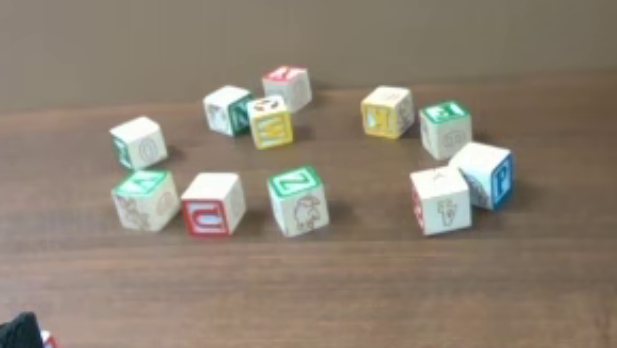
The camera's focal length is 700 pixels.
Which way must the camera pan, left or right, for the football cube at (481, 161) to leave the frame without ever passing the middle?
left
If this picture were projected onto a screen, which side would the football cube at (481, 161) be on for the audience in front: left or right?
right
